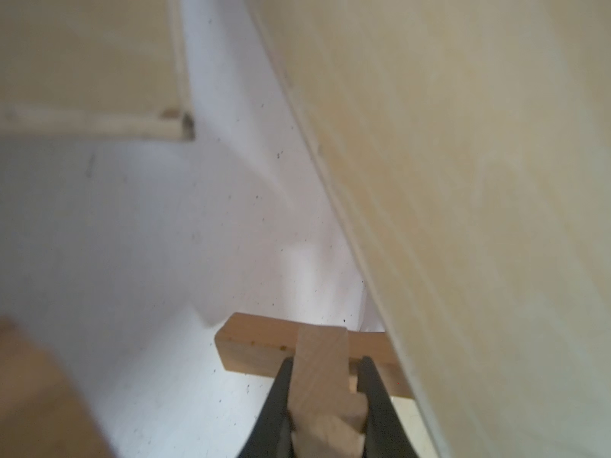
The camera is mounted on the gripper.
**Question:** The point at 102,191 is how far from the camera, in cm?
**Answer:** 6.3

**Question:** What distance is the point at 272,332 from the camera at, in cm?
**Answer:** 10.3

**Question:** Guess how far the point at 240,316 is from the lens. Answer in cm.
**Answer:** 11.0

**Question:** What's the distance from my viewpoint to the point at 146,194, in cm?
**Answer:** 7.4

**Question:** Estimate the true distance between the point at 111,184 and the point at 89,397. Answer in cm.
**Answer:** 5.7

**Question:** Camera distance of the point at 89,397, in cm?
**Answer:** 7.0

